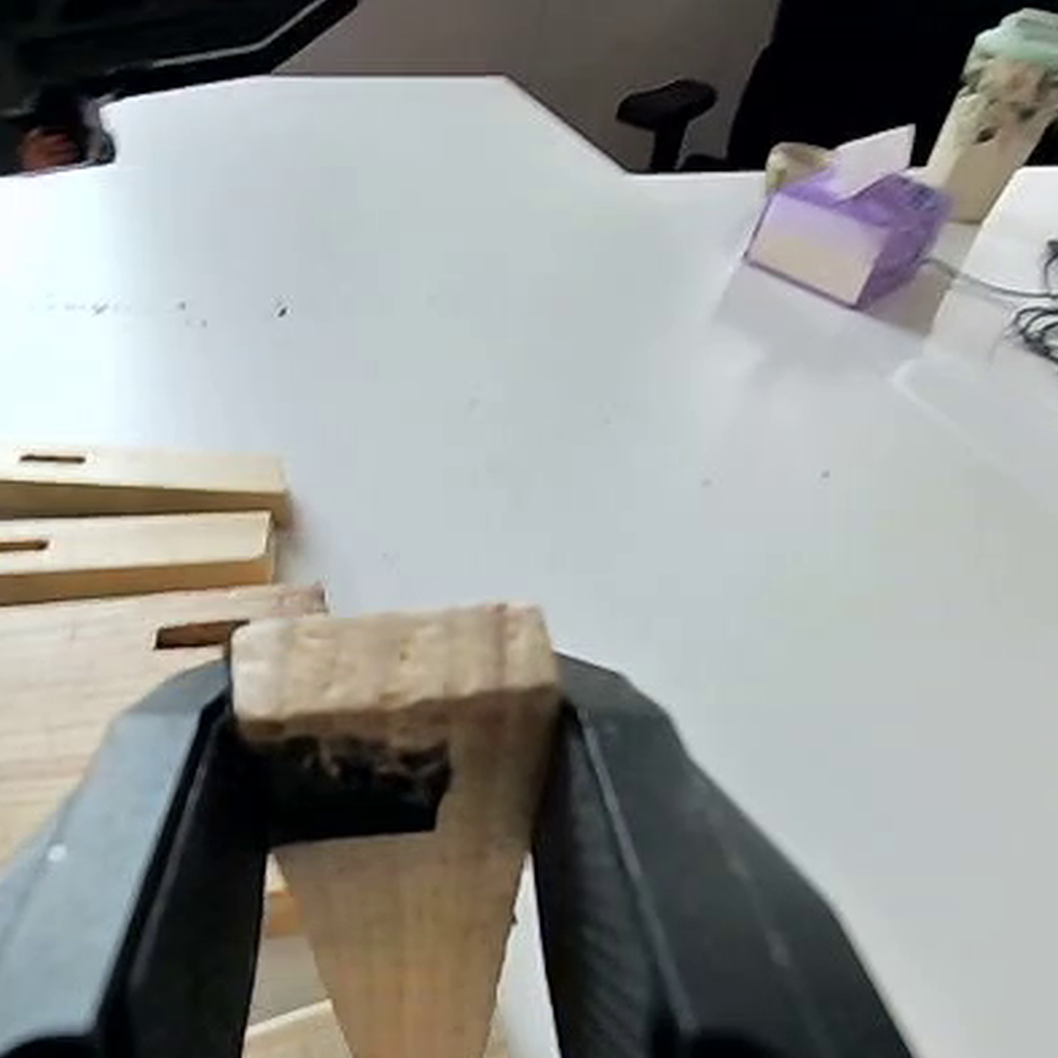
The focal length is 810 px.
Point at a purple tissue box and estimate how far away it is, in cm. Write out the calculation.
Pixel: (852, 251)
Endpoints: (773, 196), (923, 260)
Size in the image = sqrt((923 - 773)**2 + (260 - 196)**2) = 163 px
Actual size ~ 12.4 cm
Distance = focal length * actual size / size in the image = 810 * 12.4 / 163 = 61.6 cm
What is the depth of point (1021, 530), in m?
0.440
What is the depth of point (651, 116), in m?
1.233
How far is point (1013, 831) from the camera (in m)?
0.316
